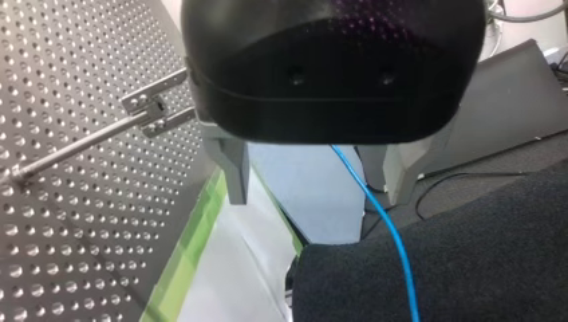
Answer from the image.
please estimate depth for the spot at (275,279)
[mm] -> Approximately 736 mm
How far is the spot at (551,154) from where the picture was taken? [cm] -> Approximately 106.9 cm
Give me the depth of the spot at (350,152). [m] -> Approximately 1.302 m
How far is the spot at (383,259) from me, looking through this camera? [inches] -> Approximately 30.6 in
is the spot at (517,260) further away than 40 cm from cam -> Yes
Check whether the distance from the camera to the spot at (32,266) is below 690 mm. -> Yes
